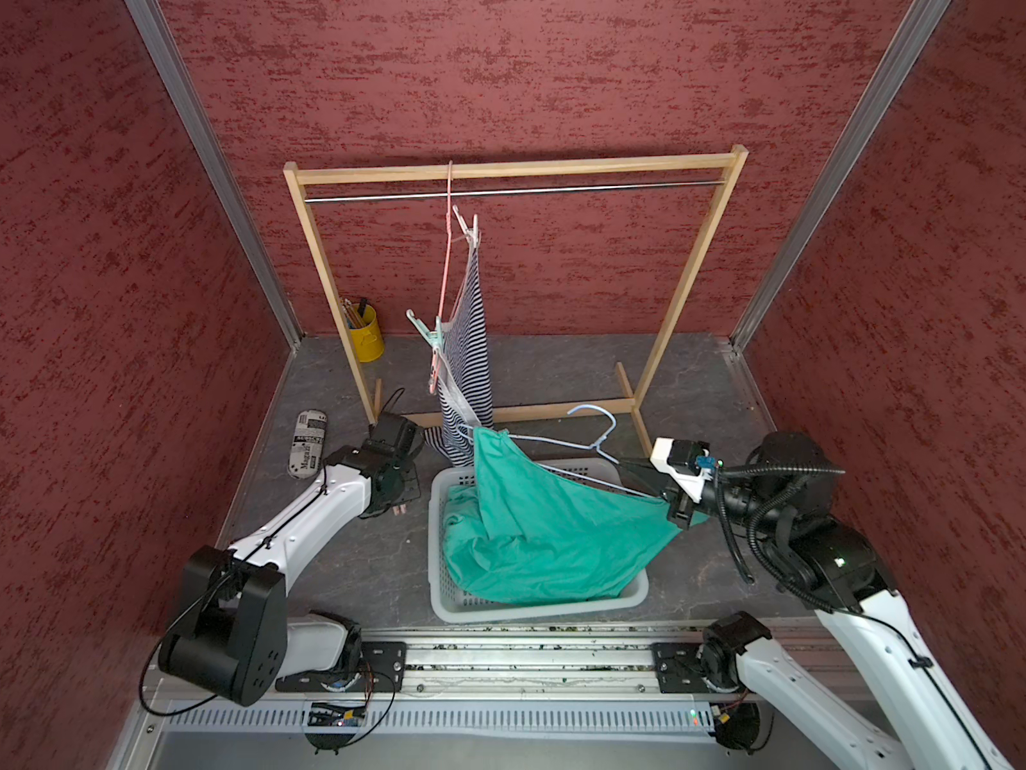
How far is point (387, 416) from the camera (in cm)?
70.6
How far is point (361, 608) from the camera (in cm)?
81.7
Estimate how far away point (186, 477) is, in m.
0.844
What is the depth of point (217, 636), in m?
0.434
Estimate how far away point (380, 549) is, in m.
0.882
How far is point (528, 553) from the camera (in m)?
0.809
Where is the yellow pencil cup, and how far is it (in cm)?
(369, 347), 113.3 cm
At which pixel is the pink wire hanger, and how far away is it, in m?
(433, 375), 0.592 m
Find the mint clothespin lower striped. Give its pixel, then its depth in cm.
(435, 338), 60.7 cm
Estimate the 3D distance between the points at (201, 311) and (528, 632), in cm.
84.6
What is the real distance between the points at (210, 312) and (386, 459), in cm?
54.8
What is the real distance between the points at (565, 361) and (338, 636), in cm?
79.0
